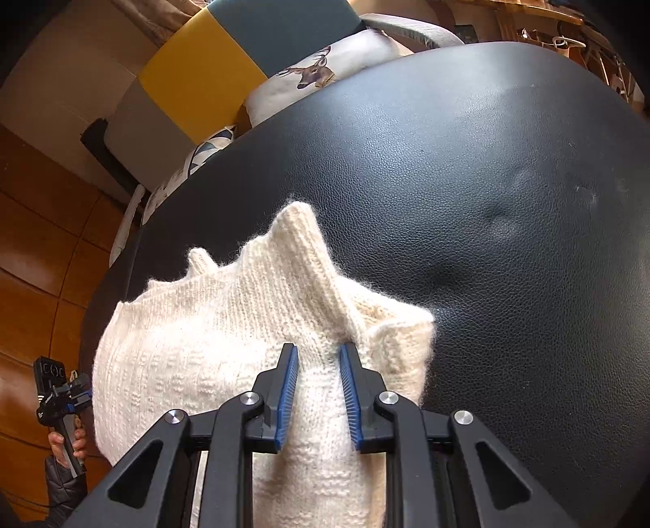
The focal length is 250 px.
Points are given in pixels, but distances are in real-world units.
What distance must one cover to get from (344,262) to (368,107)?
17.9cm

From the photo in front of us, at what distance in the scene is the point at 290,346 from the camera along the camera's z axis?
0.11 metres

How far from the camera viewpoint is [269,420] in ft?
0.23

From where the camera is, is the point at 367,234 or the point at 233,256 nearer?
the point at 367,234

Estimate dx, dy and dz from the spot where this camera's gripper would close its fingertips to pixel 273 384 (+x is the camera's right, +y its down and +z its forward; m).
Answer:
(-0.018, 0.001, -0.043)

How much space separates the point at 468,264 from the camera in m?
0.12

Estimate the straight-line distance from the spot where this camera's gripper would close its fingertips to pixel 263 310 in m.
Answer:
0.04

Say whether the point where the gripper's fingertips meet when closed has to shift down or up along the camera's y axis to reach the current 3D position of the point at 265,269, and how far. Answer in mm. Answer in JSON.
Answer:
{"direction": "up", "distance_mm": 45}

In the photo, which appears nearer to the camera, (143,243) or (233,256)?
(233,256)

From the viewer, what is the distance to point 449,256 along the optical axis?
12.6 centimetres

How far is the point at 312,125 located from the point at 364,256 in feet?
0.62

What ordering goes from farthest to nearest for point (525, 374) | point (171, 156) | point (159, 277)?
point (171, 156) → point (159, 277) → point (525, 374)

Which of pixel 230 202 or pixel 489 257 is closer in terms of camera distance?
pixel 489 257

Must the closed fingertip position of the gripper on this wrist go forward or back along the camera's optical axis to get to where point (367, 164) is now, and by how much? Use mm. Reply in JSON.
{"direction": "forward", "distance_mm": 51}

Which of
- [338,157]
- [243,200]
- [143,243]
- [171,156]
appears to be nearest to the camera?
[338,157]

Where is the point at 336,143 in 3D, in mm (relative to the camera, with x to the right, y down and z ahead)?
(15, -132, 209)

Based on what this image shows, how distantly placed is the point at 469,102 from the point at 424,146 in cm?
8.0

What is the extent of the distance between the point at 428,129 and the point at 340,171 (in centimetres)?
8.5

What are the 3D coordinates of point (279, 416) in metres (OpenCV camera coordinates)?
(-0.013, 0.043, 0.072)

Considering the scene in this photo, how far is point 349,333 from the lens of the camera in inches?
4.53

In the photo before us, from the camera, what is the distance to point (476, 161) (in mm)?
133

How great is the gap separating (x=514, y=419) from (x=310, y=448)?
0.325ft

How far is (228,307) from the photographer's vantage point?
6.29 inches

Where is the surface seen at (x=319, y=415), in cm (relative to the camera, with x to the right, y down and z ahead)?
(0.0, 6.1, 10.4)

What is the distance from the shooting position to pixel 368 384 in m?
0.09

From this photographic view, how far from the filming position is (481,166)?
13.0 centimetres

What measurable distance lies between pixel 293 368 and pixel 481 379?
90 millimetres
